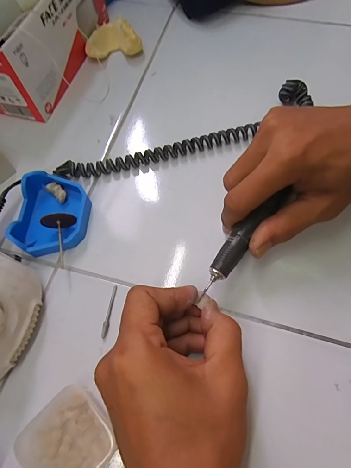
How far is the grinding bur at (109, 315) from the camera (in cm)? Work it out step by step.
Edges: (116, 284), (102, 339)
Physical size ≈ 4.8 cm
Size in pixels = √((116 - 102)² + (339 - 284)²) = 57 px
Focal length ≈ 290 px
Distance from the camera = focal length × physical size / size in pixels = 290 × 4.8 / 57 = 24.4 cm
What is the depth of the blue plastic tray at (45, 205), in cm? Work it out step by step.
Edges: (60, 177), (36, 257)
Physical size ≈ 7.9 cm
Size in pixels = √((60 - 36)² + (257 - 177)²) = 84 px
Distance from the camera = focal length × physical size / size in pixels = 290 × 7.9 / 84 = 27.3 cm
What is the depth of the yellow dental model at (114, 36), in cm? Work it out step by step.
Edges: (85, 44), (142, 44)
Physical size ≈ 7.4 cm
Size in pixels = 142 - 85 = 57 px
Distance from the camera = focal length × physical size / size in pixels = 290 × 7.4 / 57 = 37.6 cm
